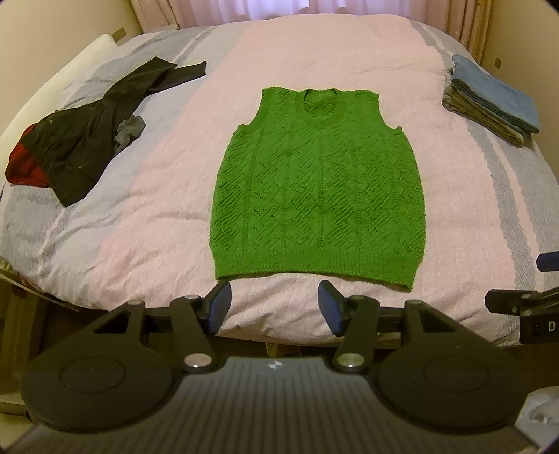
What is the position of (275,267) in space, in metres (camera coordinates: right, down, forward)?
(-0.003, 0.063, 0.422)

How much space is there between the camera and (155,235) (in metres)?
0.493

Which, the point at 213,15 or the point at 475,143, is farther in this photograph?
the point at 213,15

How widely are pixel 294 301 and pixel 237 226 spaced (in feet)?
0.565

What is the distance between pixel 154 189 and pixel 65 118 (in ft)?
1.562

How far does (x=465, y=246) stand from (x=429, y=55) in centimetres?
74.2

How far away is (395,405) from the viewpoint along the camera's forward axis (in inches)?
1.72

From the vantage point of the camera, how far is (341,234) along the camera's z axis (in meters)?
0.437

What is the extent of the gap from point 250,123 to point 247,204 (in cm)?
25.1

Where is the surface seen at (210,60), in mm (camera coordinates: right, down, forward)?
(-269, -679, 880)

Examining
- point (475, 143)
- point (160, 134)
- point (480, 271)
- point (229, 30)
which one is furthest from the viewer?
point (229, 30)

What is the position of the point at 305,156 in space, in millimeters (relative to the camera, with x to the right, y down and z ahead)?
(59, -152, 534)

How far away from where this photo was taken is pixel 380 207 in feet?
1.472

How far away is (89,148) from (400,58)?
1.053 m

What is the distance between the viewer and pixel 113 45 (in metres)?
1.095

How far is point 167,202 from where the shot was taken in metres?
0.530

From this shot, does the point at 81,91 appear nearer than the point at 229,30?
Yes

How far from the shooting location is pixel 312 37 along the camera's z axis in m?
0.857

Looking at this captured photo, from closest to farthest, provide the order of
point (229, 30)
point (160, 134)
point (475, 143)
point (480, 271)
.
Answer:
point (480, 271), point (475, 143), point (160, 134), point (229, 30)

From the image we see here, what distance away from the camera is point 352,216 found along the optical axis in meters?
0.452

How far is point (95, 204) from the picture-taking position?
1.907ft

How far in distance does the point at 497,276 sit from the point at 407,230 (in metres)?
0.210
